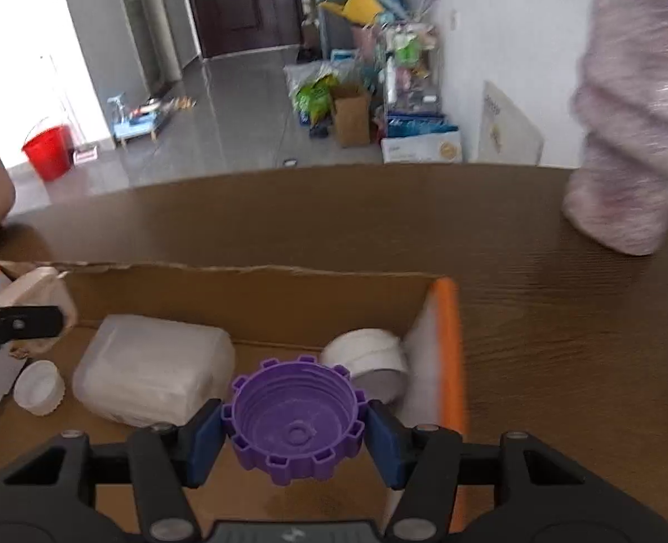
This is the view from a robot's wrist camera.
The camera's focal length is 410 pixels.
Question: What's the distance to the purple cap seen at (294, 421) from the camera position, in centimeters? No need to be exact. Write numbers in words.
Answer: thirteen centimetres

Question: What's the distance to pixel (623, 230) from the camera position, in centimeters? No need to be exact. Write numbers in words.
Answer: thirty centimetres

Question: What's the distance to pixel (589, 266) from the camera position, in centimeters? No need to be exact. Write numbers in words.
Answer: thirty centimetres

Question: What's the distance to pixel (134, 34) from the camera position, in centimeters? No need to be exact. Write numbers in words.
Answer: two hundred seventy centimetres

Question: What's the distance to pixel (169, 470) from the camera position, in centimeters? No need to be exact. Write numbers in words.
Answer: seven centimetres

Question: What's the distance to pixel (265, 385) from the camera position, in centimeters? No need to be exact. Write numbers in words.
Answer: fourteen centimetres

Question: Find which of pixel (599, 120) and pixel (228, 211) lies farther from the camera.
Answer: pixel (228, 211)

Question: How much distance lies between the purple cap seen at (294, 421) and pixel (228, 211), point to point, in centimeters? No need to be exact. Write numbers in words.
Answer: twenty-nine centimetres

